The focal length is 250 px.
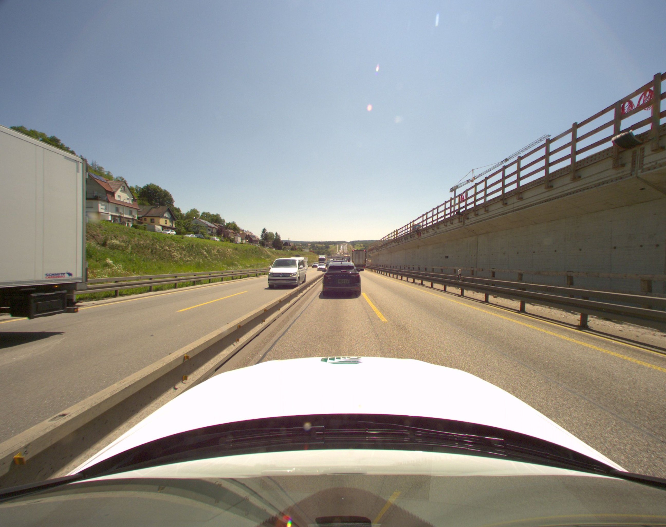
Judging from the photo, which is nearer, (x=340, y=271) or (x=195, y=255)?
(x=340, y=271)

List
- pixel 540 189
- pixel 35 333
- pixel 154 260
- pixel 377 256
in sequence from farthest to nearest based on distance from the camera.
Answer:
pixel 377 256, pixel 154 260, pixel 540 189, pixel 35 333

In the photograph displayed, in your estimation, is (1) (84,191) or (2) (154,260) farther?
(2) (154,260)

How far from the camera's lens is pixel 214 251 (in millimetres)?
52315

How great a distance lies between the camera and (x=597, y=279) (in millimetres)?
9139

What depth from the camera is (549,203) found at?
10186 millimetres

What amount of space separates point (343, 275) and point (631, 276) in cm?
875

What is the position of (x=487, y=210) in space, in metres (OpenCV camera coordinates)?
(8.55, -2.91, 14.21)

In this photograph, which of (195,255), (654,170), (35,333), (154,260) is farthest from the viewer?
(195,255)

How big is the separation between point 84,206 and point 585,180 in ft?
48.5

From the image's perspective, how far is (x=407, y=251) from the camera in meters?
36.0

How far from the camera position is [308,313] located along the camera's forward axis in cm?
766

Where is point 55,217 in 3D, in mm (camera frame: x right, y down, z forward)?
(-5964, -931, 5276)

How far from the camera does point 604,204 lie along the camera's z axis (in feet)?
28.5

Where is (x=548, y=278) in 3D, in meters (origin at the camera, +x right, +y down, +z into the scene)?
(9.56, 0.72, 11.31)

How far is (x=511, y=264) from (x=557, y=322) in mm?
8485

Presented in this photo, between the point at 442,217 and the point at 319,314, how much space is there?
1681cm

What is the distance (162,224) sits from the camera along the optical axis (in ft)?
256

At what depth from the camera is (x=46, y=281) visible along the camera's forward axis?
16.8 feet

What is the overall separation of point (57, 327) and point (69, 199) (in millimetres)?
3065

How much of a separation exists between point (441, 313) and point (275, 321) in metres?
4.85

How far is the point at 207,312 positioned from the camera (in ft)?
26.3

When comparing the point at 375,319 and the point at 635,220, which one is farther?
the point at 635,220
